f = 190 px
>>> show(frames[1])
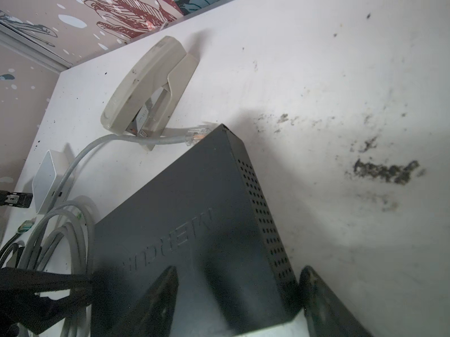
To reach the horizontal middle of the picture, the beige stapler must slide right.
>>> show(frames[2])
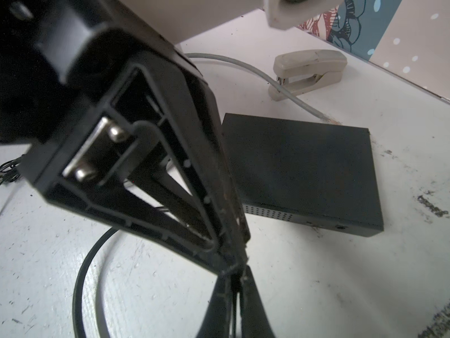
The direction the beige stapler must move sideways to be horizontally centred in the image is left.
